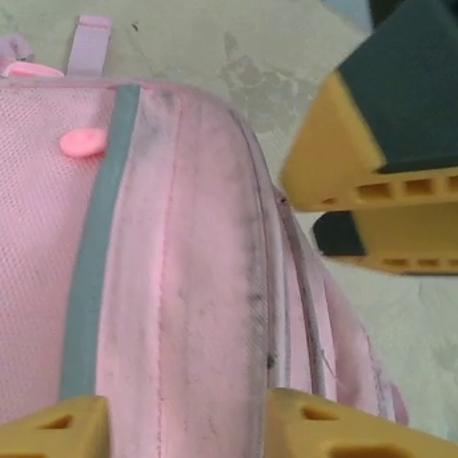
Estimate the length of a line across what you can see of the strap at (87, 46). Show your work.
True size ≈ 2.6 cm
Edge pixels: (72, 43), (106, 50)
Size in the image = √((106 − 72)² + (50 − 43)²) = 35 px
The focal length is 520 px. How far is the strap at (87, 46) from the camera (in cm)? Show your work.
Distance = focal length × true size / size in the image = 520 × 2.6 / 35 = 38.6 cm
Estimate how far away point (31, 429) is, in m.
0.077
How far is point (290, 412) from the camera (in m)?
0.080
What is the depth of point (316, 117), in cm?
15.4
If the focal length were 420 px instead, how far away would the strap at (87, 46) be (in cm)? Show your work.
Distance = focal length × true size / size in the image = 420 × 2.6 / 35 = 31.2 cm
